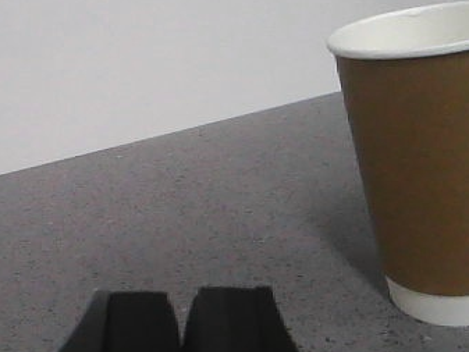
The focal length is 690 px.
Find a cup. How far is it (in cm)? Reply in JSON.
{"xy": [443, 157], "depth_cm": 27.4}
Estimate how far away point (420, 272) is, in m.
0.307
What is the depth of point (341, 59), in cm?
28.8
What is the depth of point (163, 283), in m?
0.400
